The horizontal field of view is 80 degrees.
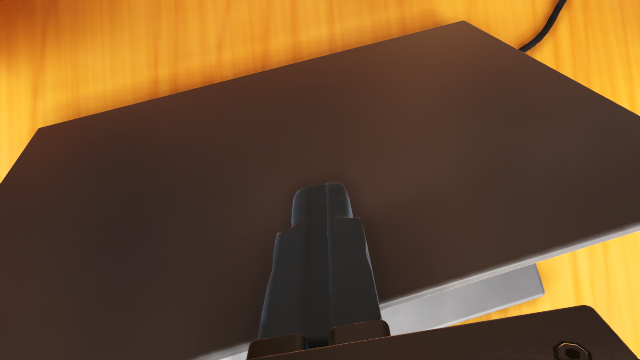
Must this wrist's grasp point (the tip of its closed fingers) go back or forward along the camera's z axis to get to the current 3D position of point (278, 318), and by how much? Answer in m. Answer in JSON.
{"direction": "back", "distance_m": 0.067}

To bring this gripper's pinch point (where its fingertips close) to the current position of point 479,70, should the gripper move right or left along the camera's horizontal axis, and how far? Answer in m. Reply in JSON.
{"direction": "right", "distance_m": 0.103}

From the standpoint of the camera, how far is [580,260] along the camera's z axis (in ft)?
1.080

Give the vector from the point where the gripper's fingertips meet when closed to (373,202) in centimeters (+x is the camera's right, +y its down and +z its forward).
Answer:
(2.2, -0.4, 2.0)

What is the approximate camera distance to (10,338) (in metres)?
0.149

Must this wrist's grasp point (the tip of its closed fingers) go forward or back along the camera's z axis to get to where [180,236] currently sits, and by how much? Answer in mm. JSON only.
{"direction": "forward", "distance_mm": 24}

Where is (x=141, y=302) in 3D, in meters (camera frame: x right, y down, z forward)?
(-0.072, 0.049, 0.152)

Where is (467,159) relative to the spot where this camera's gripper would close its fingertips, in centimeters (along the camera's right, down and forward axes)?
(7.0, -2.4, 3.2)

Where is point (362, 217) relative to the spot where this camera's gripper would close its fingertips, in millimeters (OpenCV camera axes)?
(16, 2, 14)

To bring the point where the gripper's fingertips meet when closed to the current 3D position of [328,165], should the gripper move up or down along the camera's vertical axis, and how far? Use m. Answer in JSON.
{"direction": "up", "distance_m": 0.022}

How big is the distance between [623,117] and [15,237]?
316mm

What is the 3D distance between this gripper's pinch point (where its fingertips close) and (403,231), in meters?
0.033

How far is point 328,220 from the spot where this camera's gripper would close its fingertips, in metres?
0.033

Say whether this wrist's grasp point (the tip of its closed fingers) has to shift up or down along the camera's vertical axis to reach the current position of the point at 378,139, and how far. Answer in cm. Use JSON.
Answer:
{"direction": "up", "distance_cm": 3.7}

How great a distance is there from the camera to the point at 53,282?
0.550ft

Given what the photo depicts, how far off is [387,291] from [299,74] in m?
0.199

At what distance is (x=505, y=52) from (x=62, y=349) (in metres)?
0.297

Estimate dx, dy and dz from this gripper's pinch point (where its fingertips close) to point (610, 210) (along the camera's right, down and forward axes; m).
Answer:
(0.112, -0.002, -0.004)

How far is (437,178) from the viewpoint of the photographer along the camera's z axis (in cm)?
17.8

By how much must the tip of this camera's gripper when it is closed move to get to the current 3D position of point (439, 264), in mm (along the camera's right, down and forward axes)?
(43, 18, -10)
